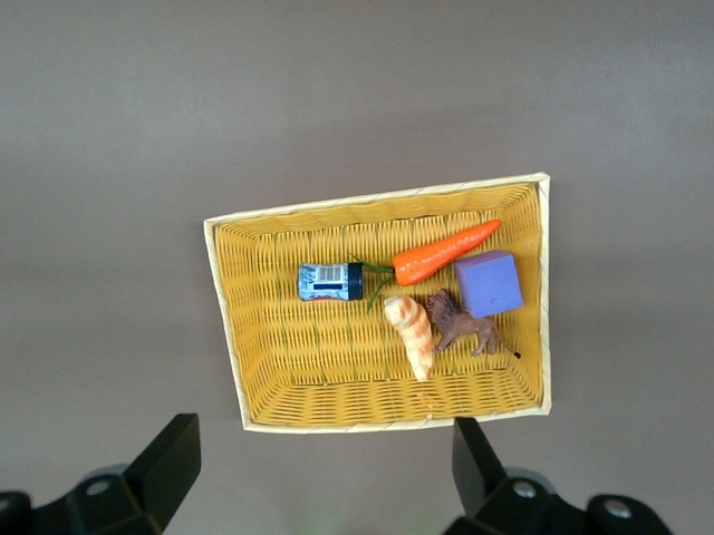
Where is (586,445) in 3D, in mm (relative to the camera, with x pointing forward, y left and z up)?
(593, -314, -244)

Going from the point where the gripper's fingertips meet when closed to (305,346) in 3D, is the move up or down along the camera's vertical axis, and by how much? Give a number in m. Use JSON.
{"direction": "down", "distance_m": 0.044}

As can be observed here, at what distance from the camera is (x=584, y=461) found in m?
0.599

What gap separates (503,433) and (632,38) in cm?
51.5

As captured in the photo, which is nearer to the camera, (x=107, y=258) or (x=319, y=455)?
(x=107, y=258)

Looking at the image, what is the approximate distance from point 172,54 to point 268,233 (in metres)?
0.243

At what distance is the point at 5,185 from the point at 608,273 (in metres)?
0.789

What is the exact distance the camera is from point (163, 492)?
121 millimetres

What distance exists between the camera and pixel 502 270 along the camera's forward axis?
49.2cm

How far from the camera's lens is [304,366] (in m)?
0.592

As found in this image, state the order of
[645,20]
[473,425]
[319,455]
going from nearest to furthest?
1. [473,425]
2. [645,20]
3. [319,455]

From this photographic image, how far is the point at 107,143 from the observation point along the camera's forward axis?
543mm

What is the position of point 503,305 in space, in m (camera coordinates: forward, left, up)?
(0.499, -0.167, -0.043)

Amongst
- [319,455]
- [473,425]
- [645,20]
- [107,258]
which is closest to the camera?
[473,425]

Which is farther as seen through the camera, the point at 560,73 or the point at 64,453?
the point at 64,453

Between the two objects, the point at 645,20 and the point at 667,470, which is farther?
the point at 667,470

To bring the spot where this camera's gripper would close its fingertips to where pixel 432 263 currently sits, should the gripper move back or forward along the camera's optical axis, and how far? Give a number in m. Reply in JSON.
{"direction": "forward", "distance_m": 0.360}

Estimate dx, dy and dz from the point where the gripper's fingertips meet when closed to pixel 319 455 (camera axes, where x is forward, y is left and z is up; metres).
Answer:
(0.457, 0.047, -0.209)

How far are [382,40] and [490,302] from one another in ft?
1.084

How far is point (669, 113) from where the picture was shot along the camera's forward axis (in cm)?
50.2

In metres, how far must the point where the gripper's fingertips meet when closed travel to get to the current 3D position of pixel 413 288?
0.399

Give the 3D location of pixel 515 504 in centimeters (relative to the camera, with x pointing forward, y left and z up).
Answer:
(9.8, -3.6, -5.4)

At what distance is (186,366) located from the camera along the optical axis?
60.3 centimetres

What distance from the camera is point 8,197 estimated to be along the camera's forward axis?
564 mm

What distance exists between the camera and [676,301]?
1.792 feet

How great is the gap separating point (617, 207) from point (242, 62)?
1.603 feet

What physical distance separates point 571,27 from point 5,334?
0.840 metres
